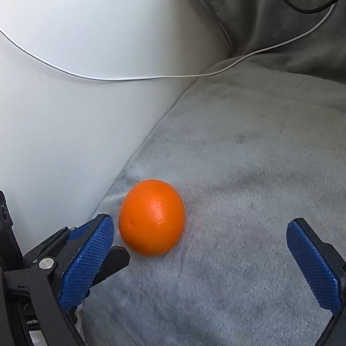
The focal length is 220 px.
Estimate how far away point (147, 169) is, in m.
0.272
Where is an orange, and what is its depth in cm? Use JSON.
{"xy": [152, 217], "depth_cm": 17.9}
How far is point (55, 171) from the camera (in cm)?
23.6
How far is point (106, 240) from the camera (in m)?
0.099
